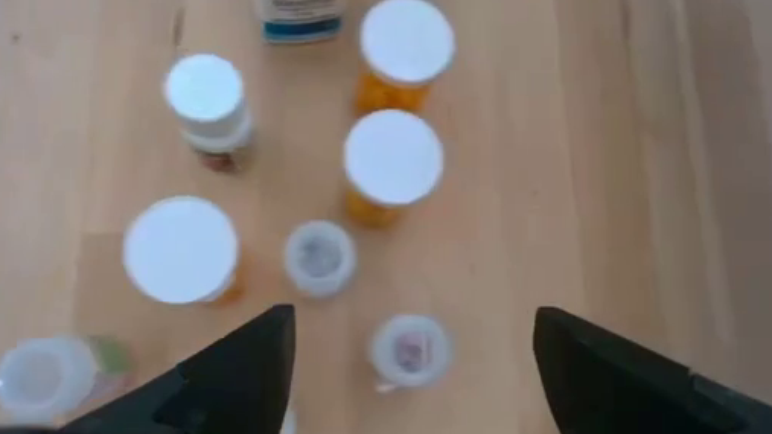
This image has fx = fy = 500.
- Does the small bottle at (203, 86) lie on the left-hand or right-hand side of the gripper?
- left
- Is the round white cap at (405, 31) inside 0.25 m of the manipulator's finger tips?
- yes
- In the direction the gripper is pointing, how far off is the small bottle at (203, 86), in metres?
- 0.125 m
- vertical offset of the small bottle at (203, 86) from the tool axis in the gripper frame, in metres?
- 0.047 m up
